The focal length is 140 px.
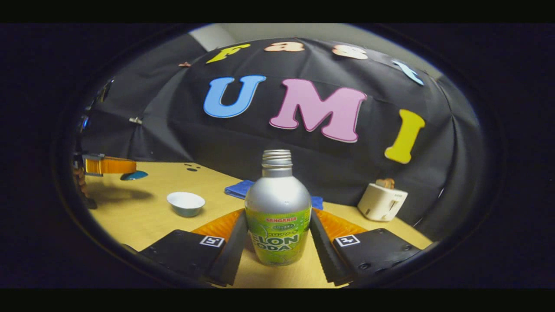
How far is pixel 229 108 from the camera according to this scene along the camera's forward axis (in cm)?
54.5

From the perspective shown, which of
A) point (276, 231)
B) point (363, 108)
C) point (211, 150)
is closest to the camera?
point (276, 231)

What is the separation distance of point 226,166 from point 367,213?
2.087 feet

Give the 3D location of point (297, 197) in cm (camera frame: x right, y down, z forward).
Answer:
(1.5, 3.5, 10.7)

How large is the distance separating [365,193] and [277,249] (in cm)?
52.8

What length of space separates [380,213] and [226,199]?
507 mm

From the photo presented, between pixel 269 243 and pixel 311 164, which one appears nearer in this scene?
pixel 269 243

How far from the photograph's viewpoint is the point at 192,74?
1.662 ft

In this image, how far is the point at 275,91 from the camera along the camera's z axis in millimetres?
502

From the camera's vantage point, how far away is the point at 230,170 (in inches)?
23.98

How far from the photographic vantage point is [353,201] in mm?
513

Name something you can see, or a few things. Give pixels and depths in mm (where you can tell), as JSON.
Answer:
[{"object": "bottle", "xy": [278, 212], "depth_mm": 100}, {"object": "cup", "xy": [186, 203]}]

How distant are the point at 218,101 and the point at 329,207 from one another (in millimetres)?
704

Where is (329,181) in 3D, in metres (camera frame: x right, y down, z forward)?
(0.203, 0.099, 0.518)

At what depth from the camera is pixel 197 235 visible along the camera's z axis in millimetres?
69

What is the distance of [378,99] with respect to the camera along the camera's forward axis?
415mm

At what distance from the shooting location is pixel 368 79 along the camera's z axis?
408 millimetres

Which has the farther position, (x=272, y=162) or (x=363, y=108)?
(x=363, y=108)
